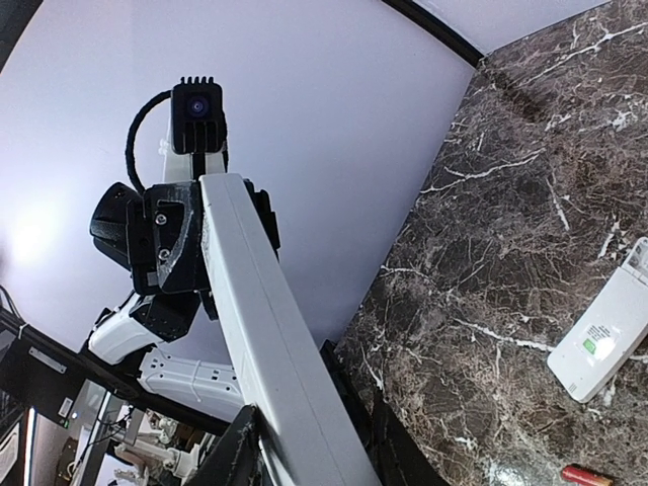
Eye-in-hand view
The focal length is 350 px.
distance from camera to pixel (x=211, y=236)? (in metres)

0.134 m

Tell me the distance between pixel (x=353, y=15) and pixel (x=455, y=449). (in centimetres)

76.7 cm

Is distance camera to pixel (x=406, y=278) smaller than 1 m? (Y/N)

Y

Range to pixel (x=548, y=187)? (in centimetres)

33.6 cm

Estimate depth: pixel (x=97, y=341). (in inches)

16.2 in

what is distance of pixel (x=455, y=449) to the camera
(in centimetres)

29.0 cm

